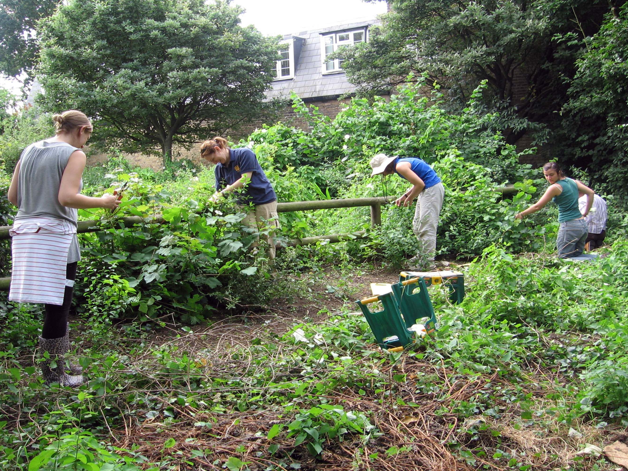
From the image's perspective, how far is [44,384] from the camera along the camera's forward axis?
2.99 m

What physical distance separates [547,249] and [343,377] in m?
5.27

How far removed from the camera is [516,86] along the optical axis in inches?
652

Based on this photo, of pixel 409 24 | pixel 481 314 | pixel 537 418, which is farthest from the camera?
pixel 409 24

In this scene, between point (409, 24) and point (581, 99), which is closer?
point (581, 99)

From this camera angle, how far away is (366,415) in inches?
110

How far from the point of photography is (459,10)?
14972 mm

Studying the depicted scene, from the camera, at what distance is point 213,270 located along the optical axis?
4.74 m

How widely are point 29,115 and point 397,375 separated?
91.0 feet

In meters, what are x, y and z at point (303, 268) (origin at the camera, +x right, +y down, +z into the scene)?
(-0.13, 0.41, 6.41)

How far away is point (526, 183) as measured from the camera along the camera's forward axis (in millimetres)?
8123

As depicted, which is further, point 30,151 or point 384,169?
point 384,169

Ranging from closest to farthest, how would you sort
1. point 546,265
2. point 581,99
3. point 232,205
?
point 232,205, point 546,265, point 581,99

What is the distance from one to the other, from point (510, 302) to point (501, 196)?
478cm

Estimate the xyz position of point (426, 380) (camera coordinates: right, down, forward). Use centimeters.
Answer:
(70, 91, 322)

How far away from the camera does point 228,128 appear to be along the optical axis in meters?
21.0

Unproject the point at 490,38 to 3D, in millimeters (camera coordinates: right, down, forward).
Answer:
(5009, -5594, 14714)

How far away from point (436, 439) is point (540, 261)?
13.4ft

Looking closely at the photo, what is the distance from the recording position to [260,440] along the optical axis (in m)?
2.55

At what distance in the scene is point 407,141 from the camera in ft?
33.9

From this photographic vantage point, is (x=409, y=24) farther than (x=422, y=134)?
Yes

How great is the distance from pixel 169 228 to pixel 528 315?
3.20 m

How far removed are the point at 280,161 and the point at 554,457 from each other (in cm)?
939
